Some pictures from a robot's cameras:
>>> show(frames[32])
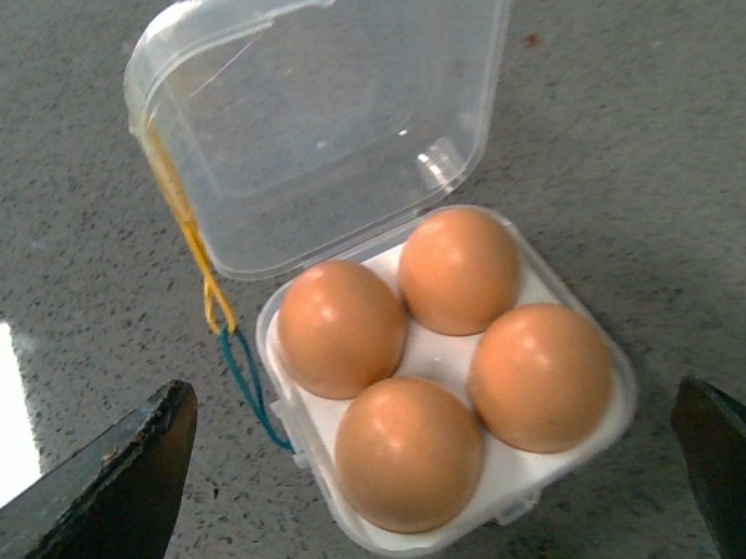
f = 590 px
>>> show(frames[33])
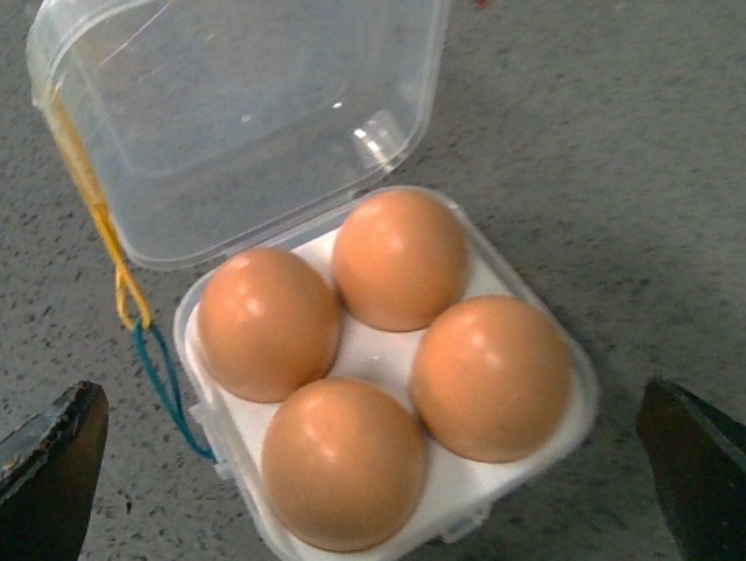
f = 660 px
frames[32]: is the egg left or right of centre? right
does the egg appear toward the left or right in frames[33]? right
